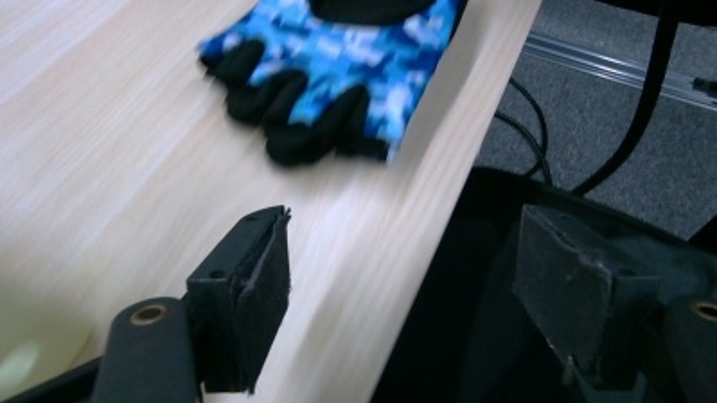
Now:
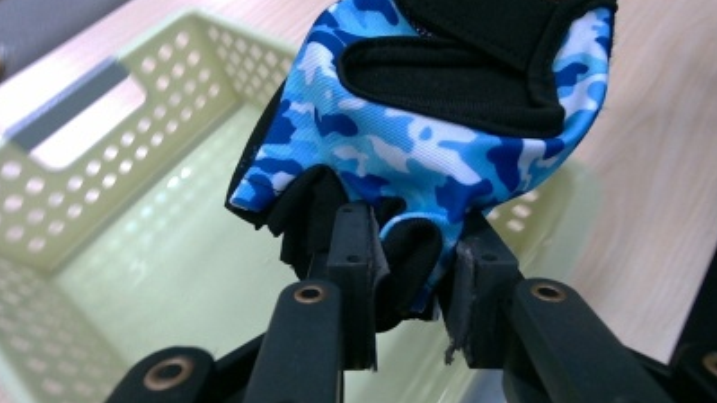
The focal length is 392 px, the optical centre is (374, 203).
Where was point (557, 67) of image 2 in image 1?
moved
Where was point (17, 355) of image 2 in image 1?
out of view
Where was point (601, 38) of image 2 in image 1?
moved
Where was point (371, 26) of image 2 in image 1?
out of view
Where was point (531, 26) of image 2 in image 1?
moved
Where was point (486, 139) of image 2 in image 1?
moved
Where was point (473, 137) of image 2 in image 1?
moved
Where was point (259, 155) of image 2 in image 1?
moved
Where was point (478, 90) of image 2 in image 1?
moved
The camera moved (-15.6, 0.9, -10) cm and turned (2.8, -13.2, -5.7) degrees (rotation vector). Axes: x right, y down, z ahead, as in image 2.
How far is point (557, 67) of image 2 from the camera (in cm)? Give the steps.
Match in image 1: it moved, so can't triangulate
Depth ~ 8.5 cm
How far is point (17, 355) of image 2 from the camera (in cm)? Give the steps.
Match in image 1: out of view, so can't triangulate
Depth ~ 16.8 cm
